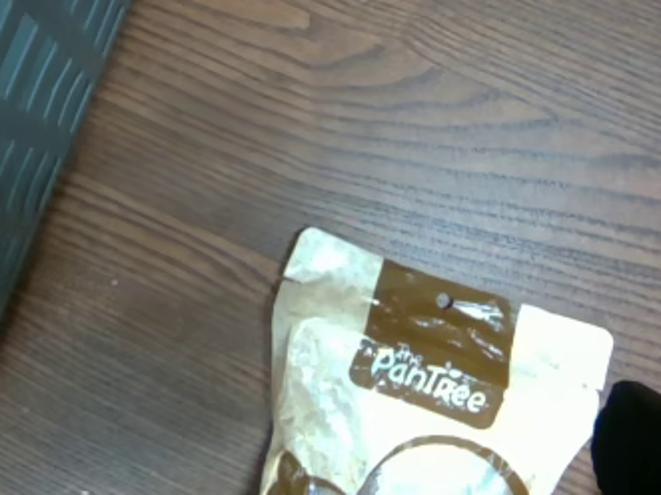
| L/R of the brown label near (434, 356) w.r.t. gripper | right |
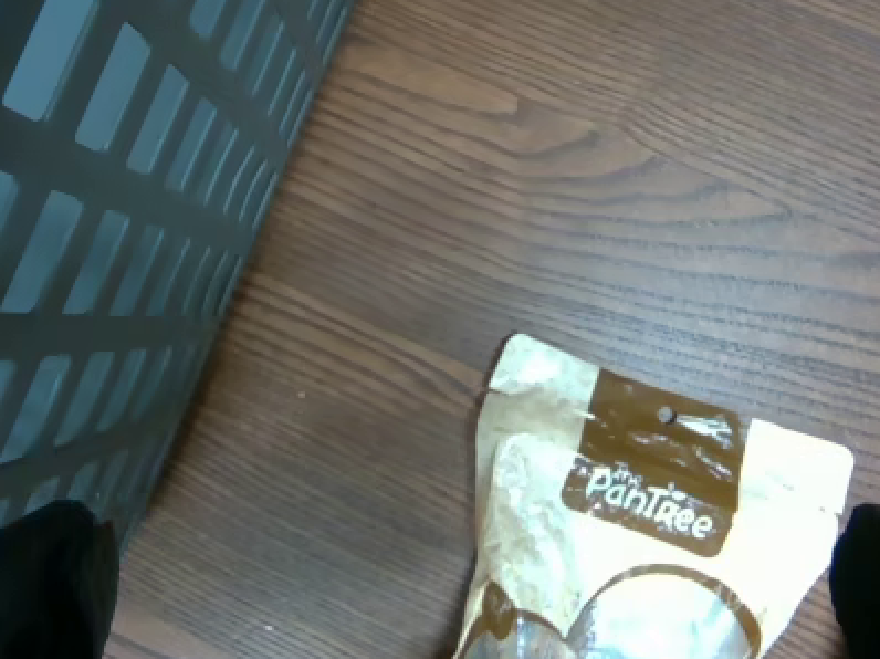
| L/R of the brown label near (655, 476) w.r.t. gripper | right |
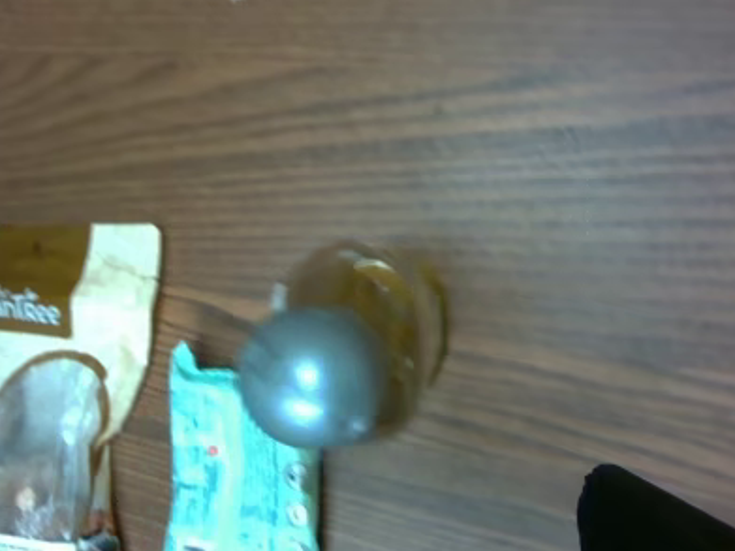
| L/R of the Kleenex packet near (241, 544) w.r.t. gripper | left |
